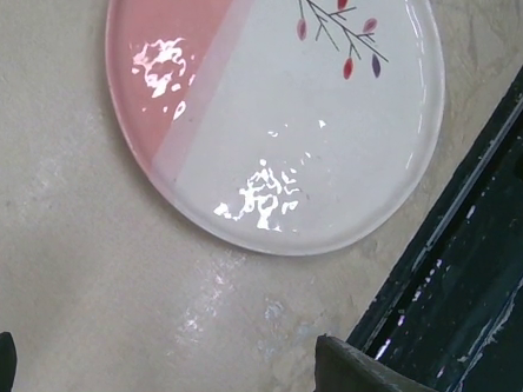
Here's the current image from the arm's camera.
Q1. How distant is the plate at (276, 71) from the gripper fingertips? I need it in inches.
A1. 8.1

